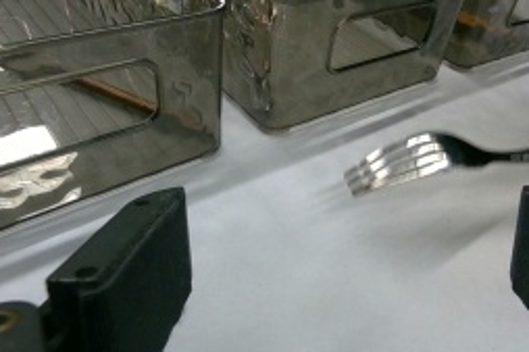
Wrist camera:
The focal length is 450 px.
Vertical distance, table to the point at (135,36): 7.2cm
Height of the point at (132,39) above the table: 7.1cm
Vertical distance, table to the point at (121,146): 2.5cm
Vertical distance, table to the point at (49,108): 0.0cm
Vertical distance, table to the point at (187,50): 6.2cm
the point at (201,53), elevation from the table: 5.8cm
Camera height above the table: 15.1cm
